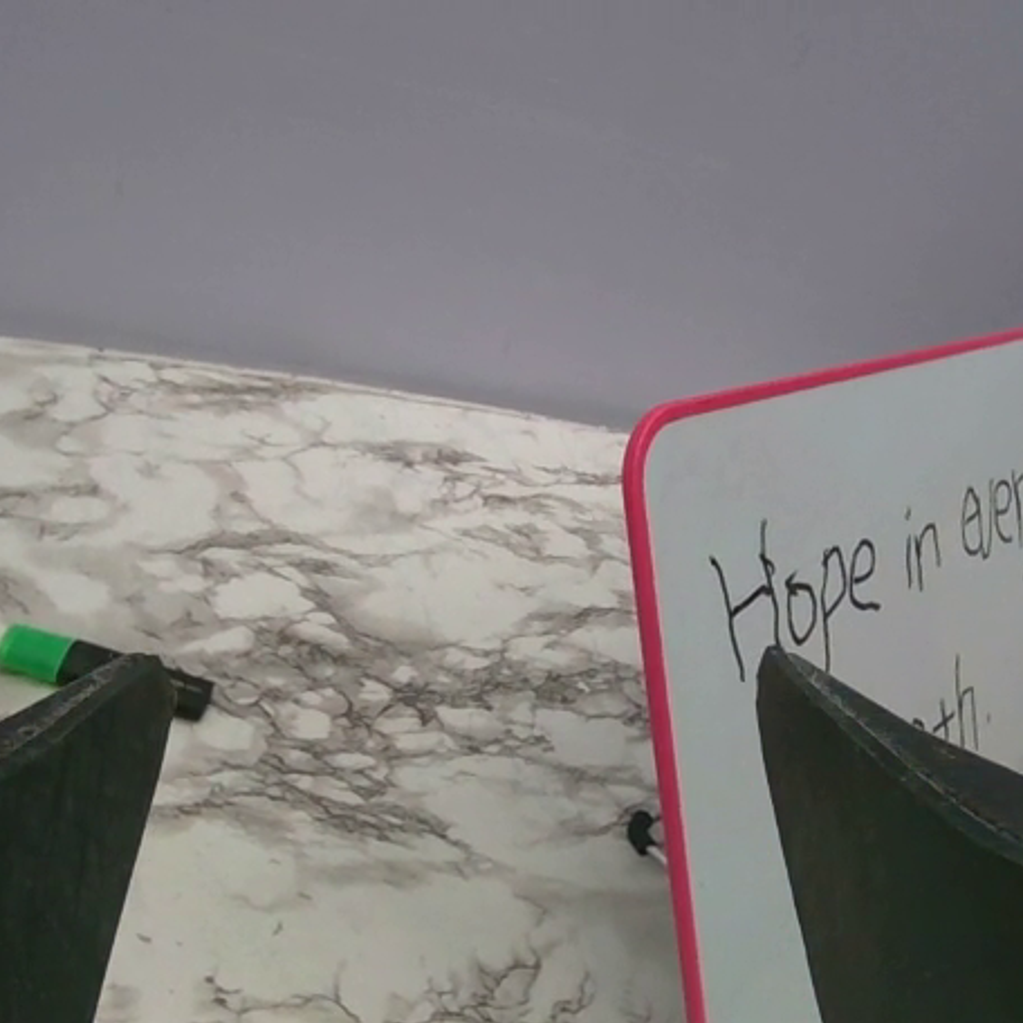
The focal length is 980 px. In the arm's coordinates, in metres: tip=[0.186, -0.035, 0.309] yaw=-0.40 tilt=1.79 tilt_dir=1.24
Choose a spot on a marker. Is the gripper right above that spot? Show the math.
Marker: at (45, 656)
Going straight down, the gripper lands: below the picture
Offset right in the picture ~ -0.146 m
Offset up in the picture ~ 0.245 m
Picture right, in the arm's axes = (cos(yaw), sin(yaw)) = (cos(-0.40), sin(-0.40)) = (0.921, -0.389)
Picture up, in the arm's axes = (-sin(yaw), cos(yaw)) = (0.389, 0.921)
Move = offset right * picture right + offset up * picture up = -0.146 * (0.921, -0.389) + 0.245 * (0.389, 0.921) = (-0.039, 0.282) m
Goal = tip + move = (0.186, -0.035) + (-0.039, 0.282) = (0.147, 0.247) m
Length of the move = sqrt((-0.039)**2 + 0.282**2) = 0.285 m
Lined up (within 0.02 m)? 0.285 >= 0.02, so no
